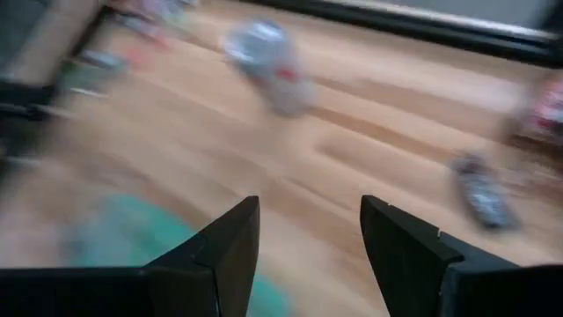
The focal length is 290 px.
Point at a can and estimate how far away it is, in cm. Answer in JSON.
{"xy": [257, 45], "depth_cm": 27.6}
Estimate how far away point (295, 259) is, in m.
0.331
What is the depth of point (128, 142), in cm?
46.3
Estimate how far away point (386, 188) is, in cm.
32.3
